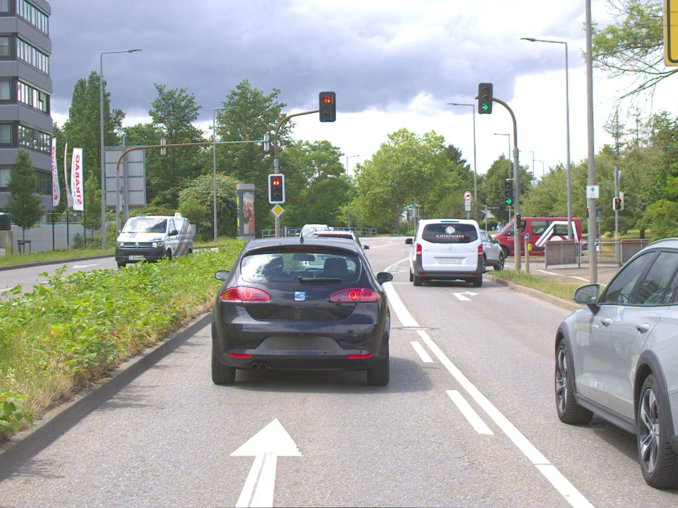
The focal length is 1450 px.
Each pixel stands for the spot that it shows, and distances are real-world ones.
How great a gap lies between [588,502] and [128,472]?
2.86m

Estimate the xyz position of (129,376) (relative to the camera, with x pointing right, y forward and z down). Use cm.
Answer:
(-198, 1368, 115)

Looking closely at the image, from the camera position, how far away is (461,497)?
27.7 ft

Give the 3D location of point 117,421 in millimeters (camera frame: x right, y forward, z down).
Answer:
(-1757, 11489, 1318)

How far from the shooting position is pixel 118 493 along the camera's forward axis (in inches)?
333

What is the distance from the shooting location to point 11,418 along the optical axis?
8.92 meters

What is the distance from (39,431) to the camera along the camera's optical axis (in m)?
8.76

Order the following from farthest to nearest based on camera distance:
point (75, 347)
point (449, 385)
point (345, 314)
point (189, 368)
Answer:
point (189, 368) > point (449, 385) > point (345, 314) > point (75, 347)

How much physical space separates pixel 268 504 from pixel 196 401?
4.90 metres

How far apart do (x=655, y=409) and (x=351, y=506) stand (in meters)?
2.08

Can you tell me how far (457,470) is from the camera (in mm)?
9402

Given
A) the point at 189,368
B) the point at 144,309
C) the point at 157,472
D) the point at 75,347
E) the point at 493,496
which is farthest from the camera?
the point at 144,309

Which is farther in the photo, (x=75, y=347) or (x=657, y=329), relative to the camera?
(x=75, y=347)

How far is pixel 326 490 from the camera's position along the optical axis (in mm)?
8553

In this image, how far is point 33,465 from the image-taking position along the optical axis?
9251 mm

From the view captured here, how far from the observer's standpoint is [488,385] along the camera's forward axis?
14.5 meters

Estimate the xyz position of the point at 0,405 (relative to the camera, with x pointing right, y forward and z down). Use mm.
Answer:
(-2108, 9020, 938)

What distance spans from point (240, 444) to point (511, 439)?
6.66ft

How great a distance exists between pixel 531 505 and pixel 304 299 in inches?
208

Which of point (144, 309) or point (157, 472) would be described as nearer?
point (157, 472)

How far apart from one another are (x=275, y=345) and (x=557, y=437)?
125 inches

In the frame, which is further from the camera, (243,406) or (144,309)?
(144,309)

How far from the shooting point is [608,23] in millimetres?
38965
